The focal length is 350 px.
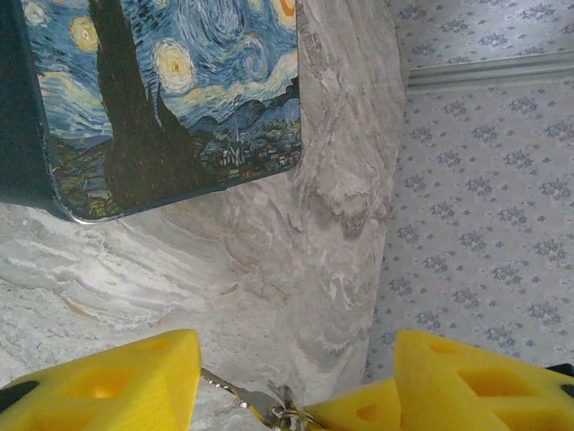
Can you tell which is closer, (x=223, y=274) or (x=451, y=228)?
(x=223, y=274)

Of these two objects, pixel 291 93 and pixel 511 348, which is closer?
pixel 291 93

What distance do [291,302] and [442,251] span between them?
1.370 feet

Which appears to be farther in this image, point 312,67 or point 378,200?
point 378,200

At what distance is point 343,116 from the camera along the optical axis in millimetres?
521

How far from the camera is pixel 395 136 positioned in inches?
30.50

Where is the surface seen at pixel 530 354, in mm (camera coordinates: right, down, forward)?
(426, 240, 604)

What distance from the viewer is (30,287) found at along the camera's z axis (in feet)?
0.609

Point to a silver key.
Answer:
(235, 393)

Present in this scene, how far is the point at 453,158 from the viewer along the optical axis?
0.743 metres

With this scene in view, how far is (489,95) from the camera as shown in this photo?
0.737 metres

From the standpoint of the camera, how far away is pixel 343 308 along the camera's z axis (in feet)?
1.957

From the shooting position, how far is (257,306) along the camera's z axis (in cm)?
37.3

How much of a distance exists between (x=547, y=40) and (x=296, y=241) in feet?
2.034

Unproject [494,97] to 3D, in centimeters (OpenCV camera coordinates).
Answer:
(44.0, -24.8, 73.1)

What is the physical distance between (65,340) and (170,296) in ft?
0.256

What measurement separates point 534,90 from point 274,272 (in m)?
0.672

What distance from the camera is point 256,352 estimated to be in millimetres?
381
